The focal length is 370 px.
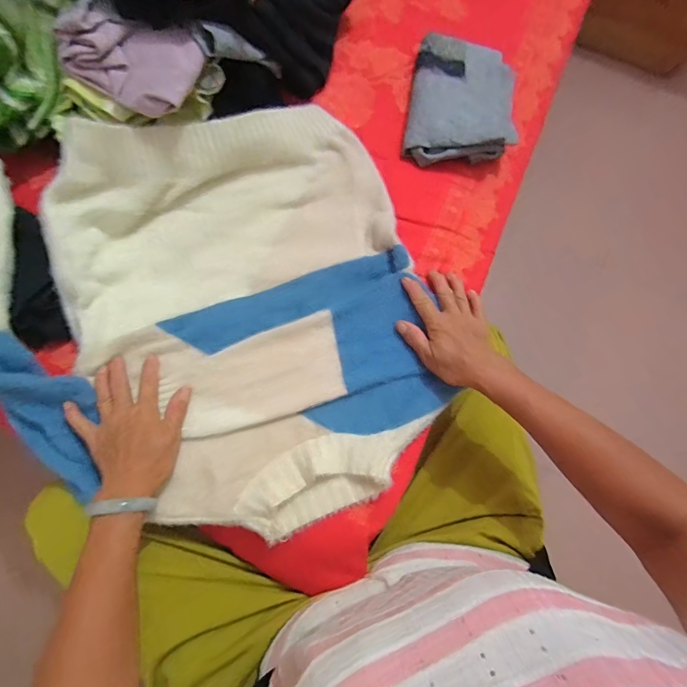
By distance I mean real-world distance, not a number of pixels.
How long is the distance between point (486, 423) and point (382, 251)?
0.275 meters

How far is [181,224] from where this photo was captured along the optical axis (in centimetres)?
51.6

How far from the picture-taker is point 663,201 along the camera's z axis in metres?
1.399

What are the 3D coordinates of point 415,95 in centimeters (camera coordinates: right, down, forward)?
(11.7, -40.1, 59.8)

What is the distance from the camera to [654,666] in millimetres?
191

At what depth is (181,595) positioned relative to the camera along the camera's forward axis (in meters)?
0.405

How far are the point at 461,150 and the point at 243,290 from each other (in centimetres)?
38.6

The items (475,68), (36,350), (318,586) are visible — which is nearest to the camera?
(318,586)

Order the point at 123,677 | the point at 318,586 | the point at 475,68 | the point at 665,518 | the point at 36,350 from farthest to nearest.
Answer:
the point at 475,68
the point at 36,350
the point at 318,586
the point at 665,518
the point at 123,677

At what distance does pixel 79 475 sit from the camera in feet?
1.329

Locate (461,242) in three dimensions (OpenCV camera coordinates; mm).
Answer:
(173, -149, 542)

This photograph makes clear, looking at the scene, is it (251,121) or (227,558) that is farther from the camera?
(251,121)

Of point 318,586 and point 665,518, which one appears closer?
point 665,518

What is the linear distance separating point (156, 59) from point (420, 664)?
0.649 metres

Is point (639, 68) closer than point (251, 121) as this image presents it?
No

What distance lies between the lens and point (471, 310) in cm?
48.4

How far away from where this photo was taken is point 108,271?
471mm

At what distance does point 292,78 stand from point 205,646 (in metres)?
0.768

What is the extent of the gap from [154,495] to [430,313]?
36.9cm

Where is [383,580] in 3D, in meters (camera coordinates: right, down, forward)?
(0.043, 0.253, 0.395)

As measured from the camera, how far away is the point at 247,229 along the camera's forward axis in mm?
518

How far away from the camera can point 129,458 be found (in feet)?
1.234

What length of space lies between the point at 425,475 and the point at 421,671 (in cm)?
31.0
